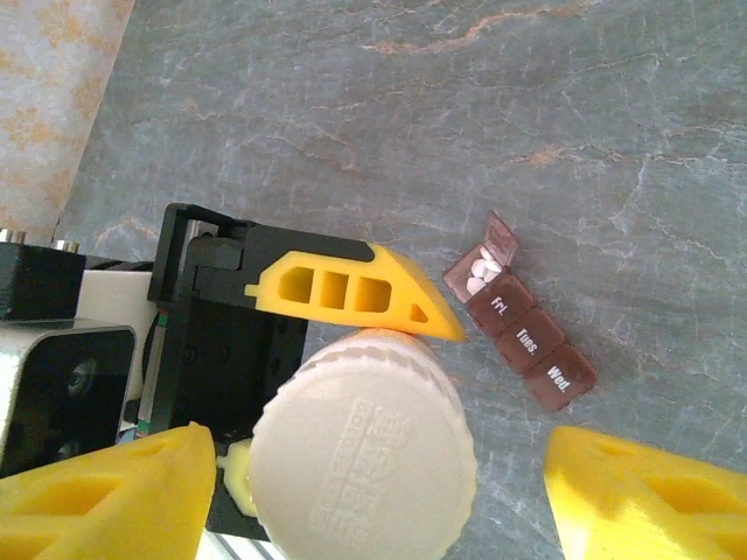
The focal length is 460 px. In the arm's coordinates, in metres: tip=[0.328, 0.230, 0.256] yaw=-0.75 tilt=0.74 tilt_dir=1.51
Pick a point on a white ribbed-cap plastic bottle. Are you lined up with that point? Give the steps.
White ribbed-cap plastic bottle: at (364, 469)
Spot straight below the gripper: (380, 447)
Error right in the image: about 0.006 m (measured in the arm's xy plane; from this camera angle, the point appears left of the landing spot)
Error up in the image: about 0.001 m
Image right, in the arm's axes = (cos(yaw), sin(yaw)) = (cos(-0.75), sin(-0.75)) = (0.732, -0.682)
Image up, in the arm's axes = (-sin(yaw), cos(yaw)) = (0.682, 0.732)
Move = error right * image right + error up * image up = 0.006 * (0.732, -0.682) + 0.001 * (0.682, 0.732) = (0.005, -0.003) m
New position = tip + move = (0.328, 0.230) + (0.005, -0.003) = (0.333, 0.227) m
Length of the move = sqrt(0.005^2 + (-0.003)^2) = 0.006 m
Lined up (within 0.02 m)? 0.006 < 0.02, so yes
